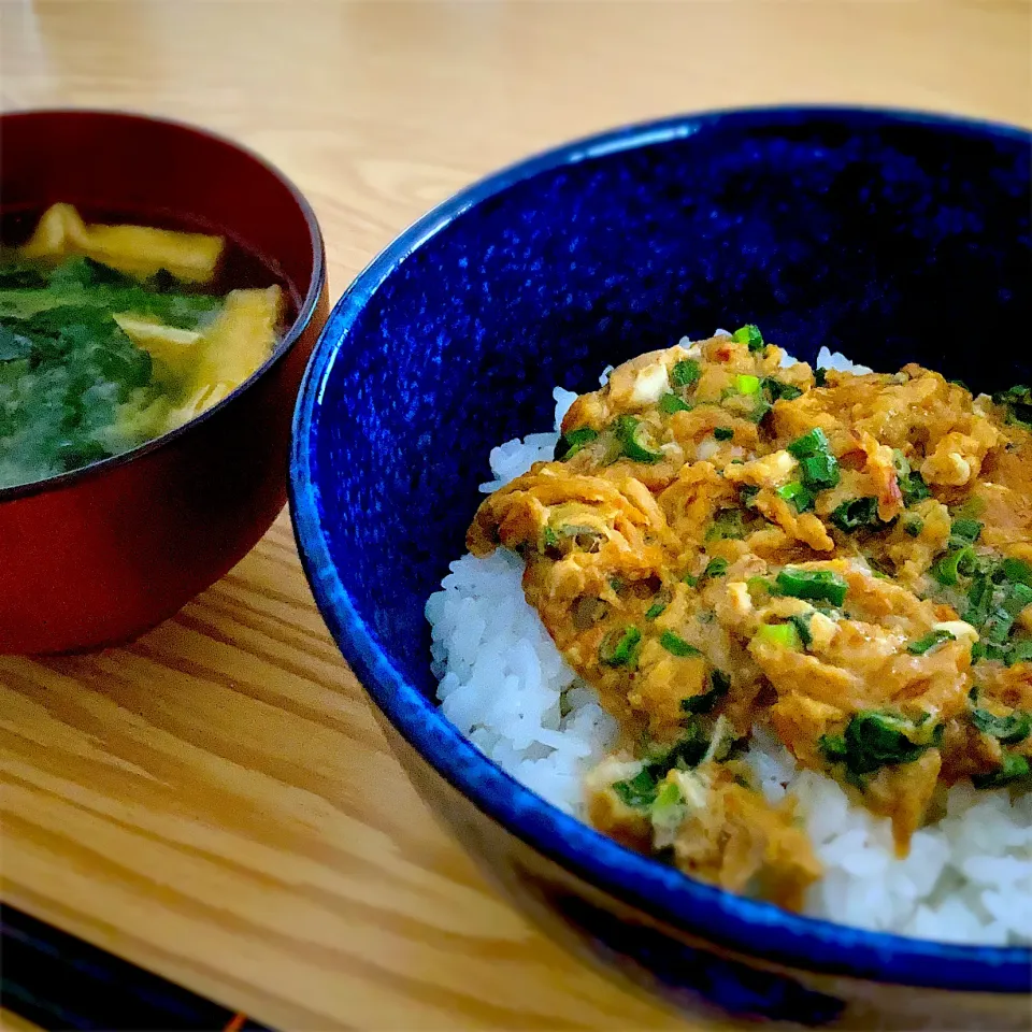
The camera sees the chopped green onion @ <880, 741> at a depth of 9 in.
